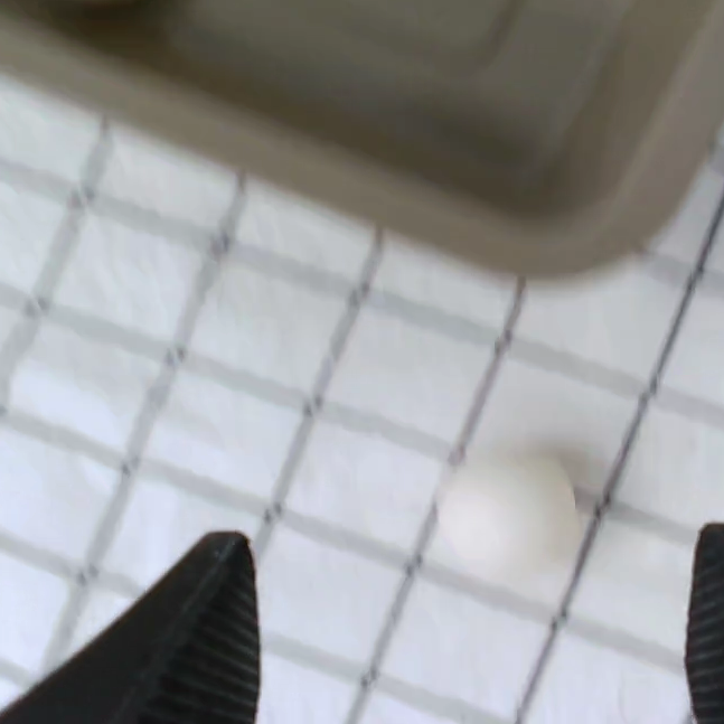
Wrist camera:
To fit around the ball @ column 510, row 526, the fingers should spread 0.042m.
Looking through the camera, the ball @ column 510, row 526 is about 0.315m away.
